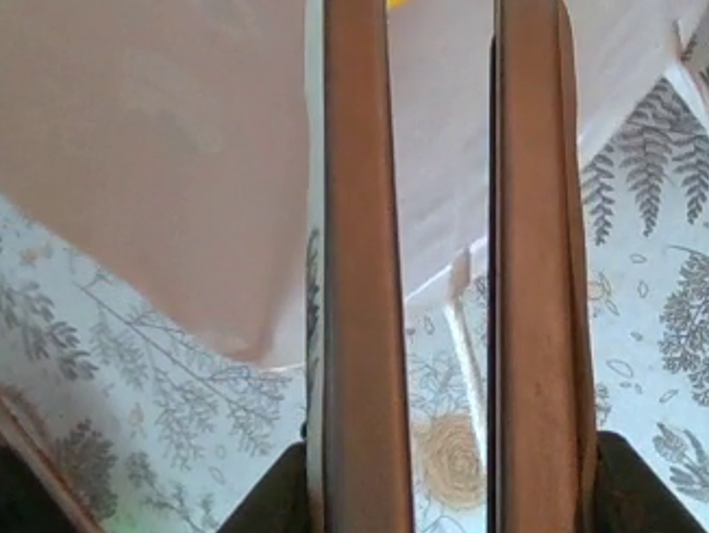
- I want to know how far pixel 512,109 is from the camera. Answer in m. Tell me briefly.
- It's 0.092m away.
- Which object, pixel 338,388 or pixel 66,410, has more distance to the camera? Tell me briefly.
- I think pixel 66,410.
- whats closer to the camera pixel 92,525 or pixel 381,303
Tell me briefly.
- Pixel 381,303, by the look of it.
- what depth is pixel 307,479 at
Answer in m. Tell me briefly.
- The depth is 0.083m.
- What depth would a depth sensor at the camera report for pixel 647,283? Answer in m. Tell me briefly.
- Pixel 647,283 sits about 0.326m away.
